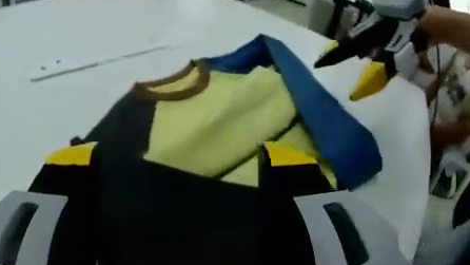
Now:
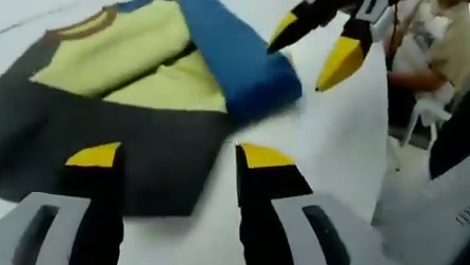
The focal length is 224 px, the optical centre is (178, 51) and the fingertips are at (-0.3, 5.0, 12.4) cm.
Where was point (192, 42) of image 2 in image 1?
[298, 117]
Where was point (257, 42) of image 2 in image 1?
[351, 120]
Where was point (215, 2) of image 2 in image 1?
[311, 73]
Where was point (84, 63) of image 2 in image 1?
[198, 138]
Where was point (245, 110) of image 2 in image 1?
[347, 184]
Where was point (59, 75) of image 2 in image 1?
[173, 152]
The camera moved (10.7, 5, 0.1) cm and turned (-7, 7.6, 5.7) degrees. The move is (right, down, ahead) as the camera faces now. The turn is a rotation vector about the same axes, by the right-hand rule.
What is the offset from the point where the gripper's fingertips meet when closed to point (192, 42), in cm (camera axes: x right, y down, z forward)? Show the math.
In image 1: (298, 117)
Lens distortion: too large to triangulate
Depth ≈ 28.4 cm
Right of the camera = (x − centre x) × depth / focal length = (192 − 178) × 28.4 / 224 = 1.8 cm
Down from the camera = (y − centre y) × depth / focal length = (42 − 51) × 28.4 / 224 = -1.1 cm
From the fingertips = (right, down, depth) − fingertips = (1.8, -1.1, 28.4) − (-0.3, 5.0, 12.4) = (2.1, -6.1, 16.0) cm
Between the fingers? no
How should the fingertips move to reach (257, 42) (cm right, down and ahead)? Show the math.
In image 1: (351, 120)
Lens distortion: too large to triangulate
Depth ≈ 25.5 cm
Right of the camera ≈ 9.4 cm
Down from the camera ≈ -1.1 cm
From the fingertips = (right, down, depth) − fingertips = (9.4, -1.1, 25.5) − (-0.3, 5.0, 12.4) = (9.7, -6.1, 13.1) cm
Between the fingers? no
